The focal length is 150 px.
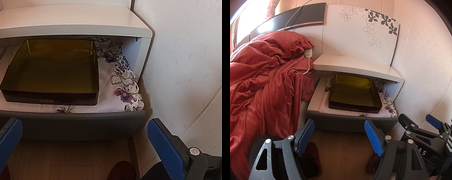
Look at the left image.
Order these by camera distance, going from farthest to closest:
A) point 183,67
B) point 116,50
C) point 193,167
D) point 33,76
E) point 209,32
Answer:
point 116,50 → point 33,76 → point 183,67 → point 209,32 → point 193,167

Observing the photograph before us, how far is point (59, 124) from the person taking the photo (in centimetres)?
43.5

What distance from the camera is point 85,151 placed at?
24.03 inches

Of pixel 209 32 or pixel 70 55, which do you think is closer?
pixel 209 32

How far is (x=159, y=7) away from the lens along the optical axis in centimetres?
42.2

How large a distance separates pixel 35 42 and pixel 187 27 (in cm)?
58.8

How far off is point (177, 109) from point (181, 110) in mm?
15

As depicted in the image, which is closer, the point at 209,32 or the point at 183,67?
the point at 209,32

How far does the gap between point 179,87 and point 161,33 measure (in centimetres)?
18.7

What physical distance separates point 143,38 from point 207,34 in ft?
0.837

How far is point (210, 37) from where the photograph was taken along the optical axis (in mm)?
246

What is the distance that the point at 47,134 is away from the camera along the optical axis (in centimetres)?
47.2

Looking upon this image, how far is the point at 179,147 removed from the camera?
81mm

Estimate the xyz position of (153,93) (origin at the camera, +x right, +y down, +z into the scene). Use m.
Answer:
(0.146, 0.014, 0.500)

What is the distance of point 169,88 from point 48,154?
1.749 feet

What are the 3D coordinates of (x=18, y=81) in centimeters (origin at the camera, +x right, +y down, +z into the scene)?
(-33.4, -2.5, 46.8)

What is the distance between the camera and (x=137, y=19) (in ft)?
1.653

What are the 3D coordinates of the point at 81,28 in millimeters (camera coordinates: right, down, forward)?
(-83, -180, 410)

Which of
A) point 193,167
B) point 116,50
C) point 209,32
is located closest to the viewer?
point 193,167

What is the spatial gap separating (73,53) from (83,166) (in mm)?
497

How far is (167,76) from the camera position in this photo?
41.7cm

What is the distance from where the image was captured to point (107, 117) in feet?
1.462
